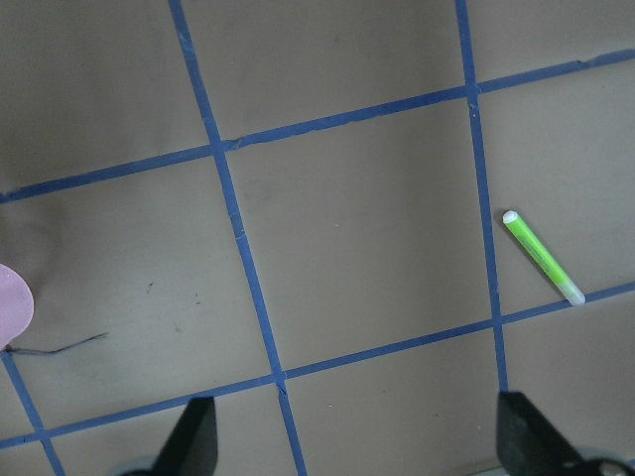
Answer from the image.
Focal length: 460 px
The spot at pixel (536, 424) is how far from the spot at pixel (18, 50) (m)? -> That's roughly 0.444 m.
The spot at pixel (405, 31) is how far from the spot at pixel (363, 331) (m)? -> That's roughly 0.290 m.
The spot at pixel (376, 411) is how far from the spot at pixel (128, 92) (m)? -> That's roughly 0.402 m.
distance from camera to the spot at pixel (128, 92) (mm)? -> It's about 392 mm away.
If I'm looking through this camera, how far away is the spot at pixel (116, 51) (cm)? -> The depth is 38.3 cm.
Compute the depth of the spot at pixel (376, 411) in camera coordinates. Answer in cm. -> Maybe 50.6 cm.
